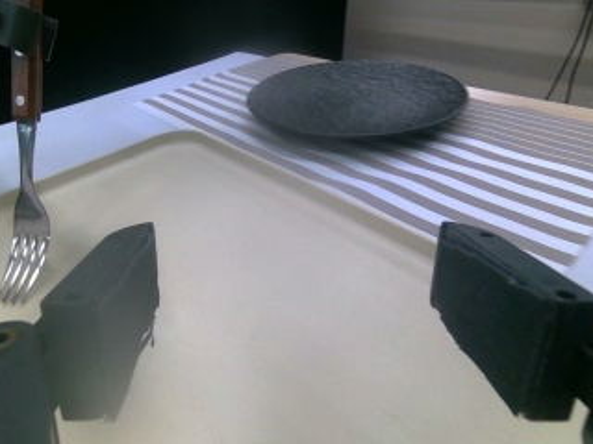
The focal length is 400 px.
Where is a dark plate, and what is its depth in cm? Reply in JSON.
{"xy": [353, 97], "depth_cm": 42.1}
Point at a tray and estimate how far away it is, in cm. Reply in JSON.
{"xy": [304, 354], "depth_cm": 18.4}
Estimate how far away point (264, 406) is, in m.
0.166
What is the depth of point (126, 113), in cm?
45.7
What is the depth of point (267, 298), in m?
0.213
